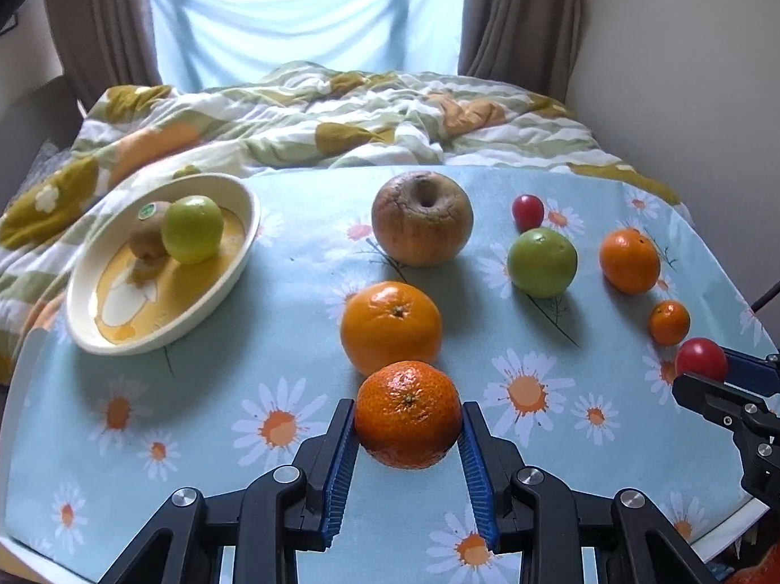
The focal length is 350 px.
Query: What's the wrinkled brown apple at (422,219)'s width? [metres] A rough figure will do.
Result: 0.07 meters
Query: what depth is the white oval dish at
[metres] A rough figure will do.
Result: 0.27 meters
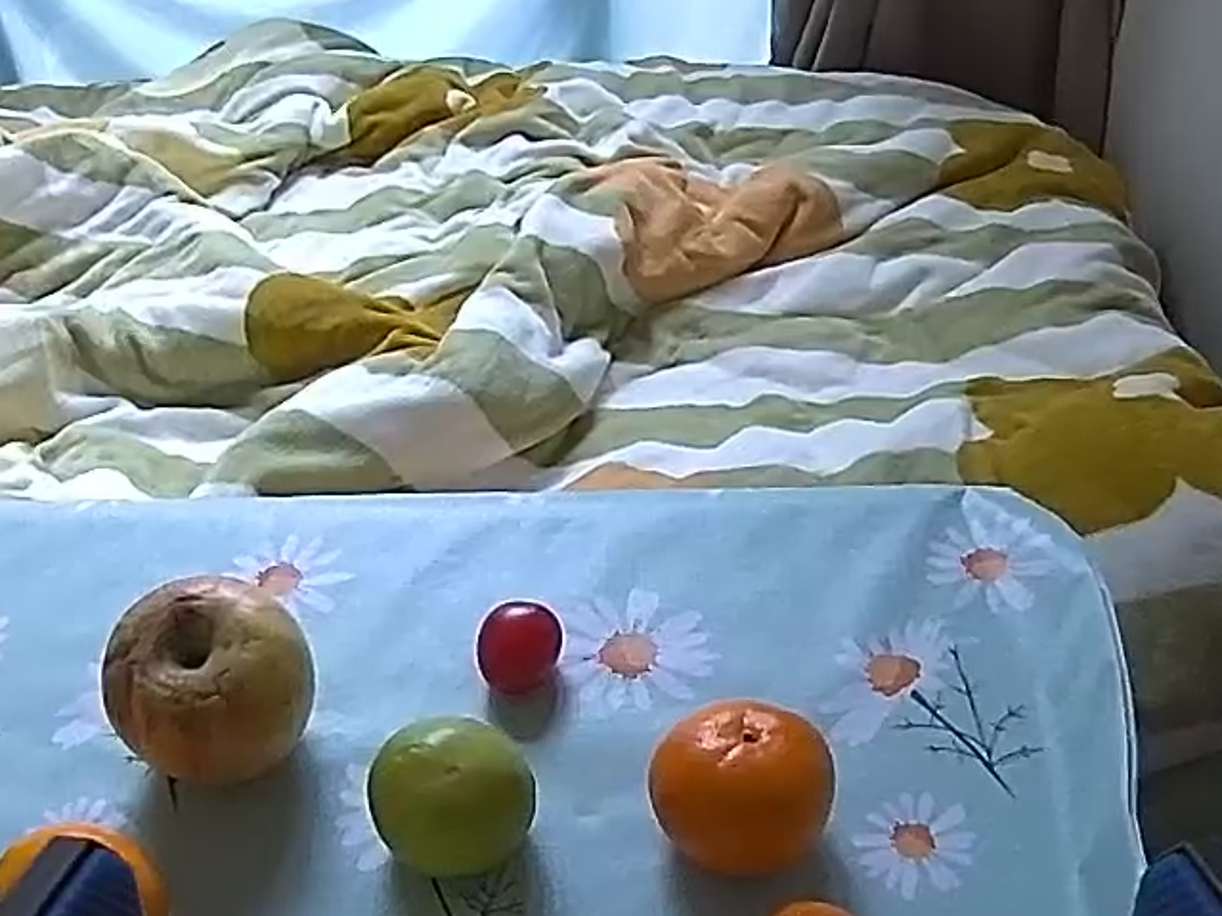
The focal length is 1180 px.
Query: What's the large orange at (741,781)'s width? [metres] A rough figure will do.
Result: 0.06 meters
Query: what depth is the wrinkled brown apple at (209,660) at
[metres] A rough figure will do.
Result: 0.36 meters
